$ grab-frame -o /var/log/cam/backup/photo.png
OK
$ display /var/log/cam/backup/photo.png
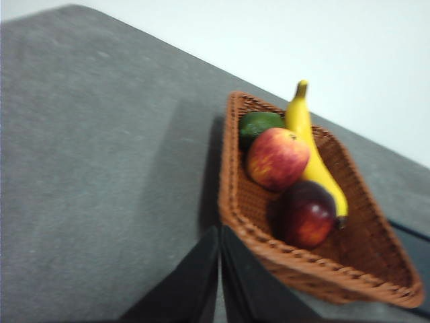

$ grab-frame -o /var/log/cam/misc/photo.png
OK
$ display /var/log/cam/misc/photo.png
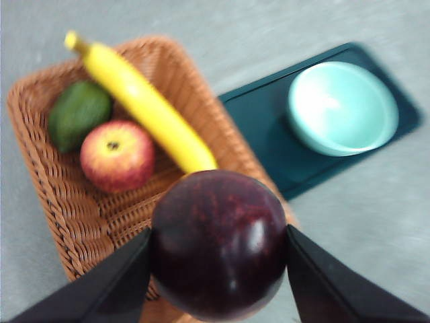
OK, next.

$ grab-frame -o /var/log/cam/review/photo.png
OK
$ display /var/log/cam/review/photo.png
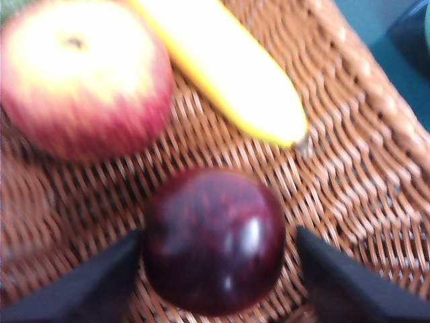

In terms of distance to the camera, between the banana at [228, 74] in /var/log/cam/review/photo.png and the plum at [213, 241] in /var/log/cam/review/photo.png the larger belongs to the banana.
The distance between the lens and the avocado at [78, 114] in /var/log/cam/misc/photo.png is 31.0 cm.
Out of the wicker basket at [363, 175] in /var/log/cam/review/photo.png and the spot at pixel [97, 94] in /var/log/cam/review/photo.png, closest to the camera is the spot at pixel [97, 94] in /var/log/cam/review/photo.png.
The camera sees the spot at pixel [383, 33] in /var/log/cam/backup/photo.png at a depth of 64.3 cm.
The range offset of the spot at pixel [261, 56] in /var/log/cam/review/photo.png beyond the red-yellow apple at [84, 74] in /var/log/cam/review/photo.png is 4.3 cm.
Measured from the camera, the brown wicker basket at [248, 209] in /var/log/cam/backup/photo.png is 32.7 cm away.
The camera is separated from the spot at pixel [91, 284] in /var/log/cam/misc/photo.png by 8.1 cm.
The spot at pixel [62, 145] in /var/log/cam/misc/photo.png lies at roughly 31.8 cm from the camera.
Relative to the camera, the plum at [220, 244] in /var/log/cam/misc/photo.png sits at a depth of 9.7 cm.
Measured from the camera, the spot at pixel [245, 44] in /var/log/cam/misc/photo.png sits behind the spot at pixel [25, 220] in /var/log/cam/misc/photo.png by 13.1 cm.
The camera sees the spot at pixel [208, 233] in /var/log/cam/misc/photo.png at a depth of 9.8 cm.
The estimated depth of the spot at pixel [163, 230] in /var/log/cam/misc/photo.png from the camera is 10.7 cm.
